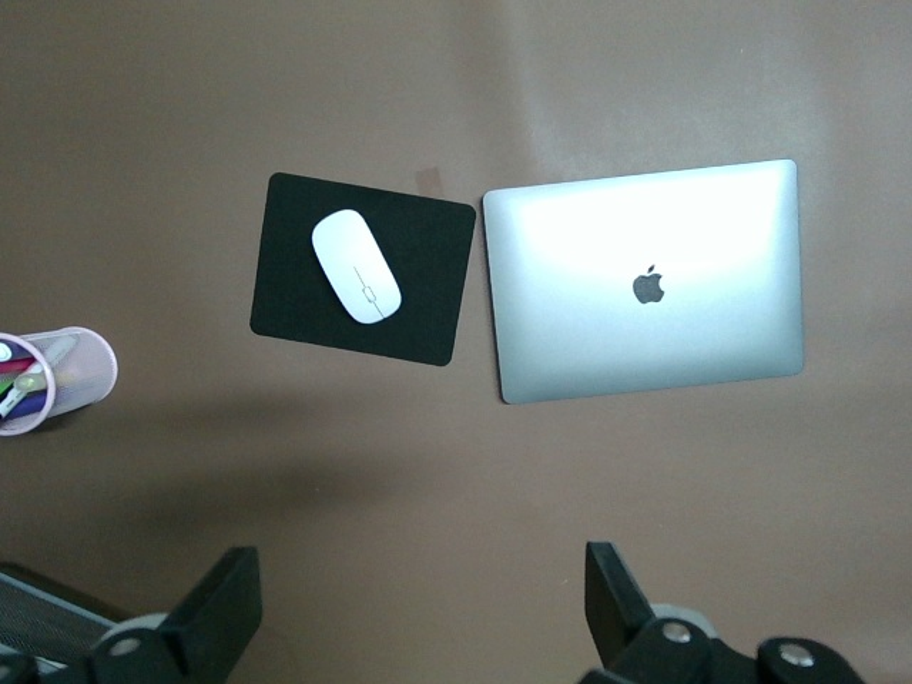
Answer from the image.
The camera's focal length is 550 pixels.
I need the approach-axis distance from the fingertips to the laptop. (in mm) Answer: 382 millimetres.
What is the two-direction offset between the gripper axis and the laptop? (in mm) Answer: 197 millimetres right, 94 millimetres up.
